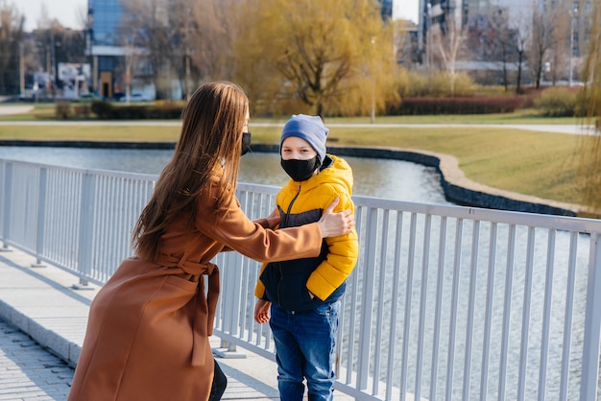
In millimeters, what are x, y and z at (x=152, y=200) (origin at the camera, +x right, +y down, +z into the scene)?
(-501, 2, 2984)

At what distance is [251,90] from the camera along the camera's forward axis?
51.8 m

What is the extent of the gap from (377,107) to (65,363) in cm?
5064

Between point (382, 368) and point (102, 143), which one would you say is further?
point (102, 143)

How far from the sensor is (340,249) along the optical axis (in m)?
3.43

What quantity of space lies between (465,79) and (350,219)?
70.0 metres

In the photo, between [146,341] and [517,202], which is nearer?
[146,341]

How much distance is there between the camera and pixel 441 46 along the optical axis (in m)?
78.2

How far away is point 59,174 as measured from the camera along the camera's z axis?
8359 mm

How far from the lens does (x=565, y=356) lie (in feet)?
11.2

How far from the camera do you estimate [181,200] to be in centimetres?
289

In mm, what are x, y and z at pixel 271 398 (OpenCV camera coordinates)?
(-159, 1074, 4789)

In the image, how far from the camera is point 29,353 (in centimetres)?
601

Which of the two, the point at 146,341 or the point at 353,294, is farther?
the point at 353,294

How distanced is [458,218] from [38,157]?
38.9 metres

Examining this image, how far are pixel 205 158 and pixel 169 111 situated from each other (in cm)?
7124

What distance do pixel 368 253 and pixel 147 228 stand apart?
1.66m

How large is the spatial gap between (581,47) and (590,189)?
7.64ft

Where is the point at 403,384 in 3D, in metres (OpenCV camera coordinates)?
(0.48, 0.85, 4.09)

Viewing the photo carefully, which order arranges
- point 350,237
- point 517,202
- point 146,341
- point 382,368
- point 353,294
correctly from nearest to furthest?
point 146,341 → point 350,237 → point 353,294 → point 382,368 → point 517,202

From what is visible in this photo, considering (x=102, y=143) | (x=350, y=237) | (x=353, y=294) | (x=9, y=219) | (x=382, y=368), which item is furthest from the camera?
(x=102, y=143)

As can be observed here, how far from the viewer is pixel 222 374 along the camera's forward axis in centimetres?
318

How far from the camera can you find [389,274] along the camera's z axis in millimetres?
10148
